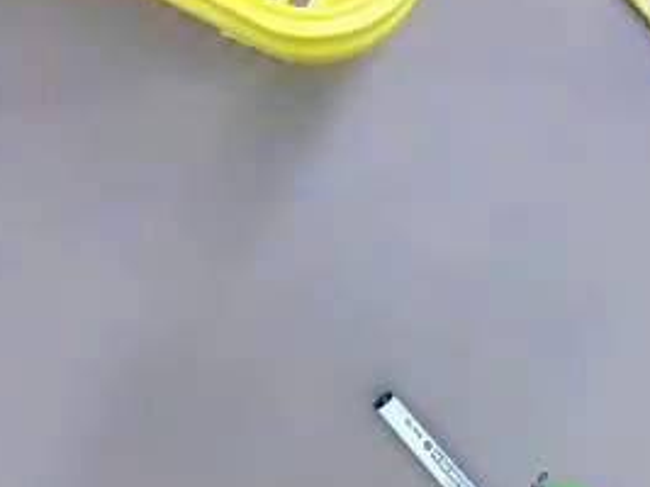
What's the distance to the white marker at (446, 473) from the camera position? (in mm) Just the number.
394

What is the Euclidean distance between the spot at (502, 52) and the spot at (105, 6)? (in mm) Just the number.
187

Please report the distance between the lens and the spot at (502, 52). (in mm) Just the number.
399

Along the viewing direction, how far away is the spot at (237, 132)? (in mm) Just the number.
397

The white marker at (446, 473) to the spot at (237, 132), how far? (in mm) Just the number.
183

